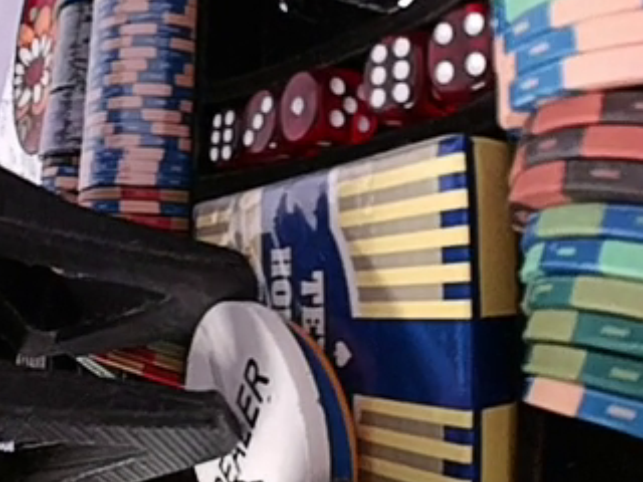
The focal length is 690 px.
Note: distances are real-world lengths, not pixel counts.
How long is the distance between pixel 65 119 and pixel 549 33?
6.90 inches

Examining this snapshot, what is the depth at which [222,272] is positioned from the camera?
12.0cm

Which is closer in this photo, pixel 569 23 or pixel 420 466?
pixel 569 23

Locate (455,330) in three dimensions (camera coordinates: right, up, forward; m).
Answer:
(0.019, -0.013, 0.095)

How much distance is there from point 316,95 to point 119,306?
60mm

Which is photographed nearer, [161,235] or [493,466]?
[493,466]

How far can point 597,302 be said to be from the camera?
0.206 ft

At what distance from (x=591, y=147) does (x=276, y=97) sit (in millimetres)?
100

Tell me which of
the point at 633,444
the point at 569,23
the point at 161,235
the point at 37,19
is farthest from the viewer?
the point at 37,19

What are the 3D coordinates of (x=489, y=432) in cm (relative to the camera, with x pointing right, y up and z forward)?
(2.3, -2.7, 9.1)

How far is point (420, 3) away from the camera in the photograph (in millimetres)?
121

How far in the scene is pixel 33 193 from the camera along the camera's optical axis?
11.8cm

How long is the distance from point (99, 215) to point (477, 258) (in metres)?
0.067

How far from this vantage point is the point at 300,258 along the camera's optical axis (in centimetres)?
12.7

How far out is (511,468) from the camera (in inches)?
3.62

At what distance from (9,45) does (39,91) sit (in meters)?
0.231

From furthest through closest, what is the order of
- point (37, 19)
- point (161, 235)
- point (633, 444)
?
point (37, 19) → point (161, 235) → point (633, 444)

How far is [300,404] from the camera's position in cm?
10.3

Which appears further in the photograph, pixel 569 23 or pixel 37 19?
pixel 37 19

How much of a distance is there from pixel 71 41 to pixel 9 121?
1.012 feet

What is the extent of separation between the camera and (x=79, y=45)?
0.681 feet

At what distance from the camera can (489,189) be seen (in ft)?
0.312

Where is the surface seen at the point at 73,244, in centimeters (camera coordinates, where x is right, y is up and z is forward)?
(-4.4, -0.1, 11.7)
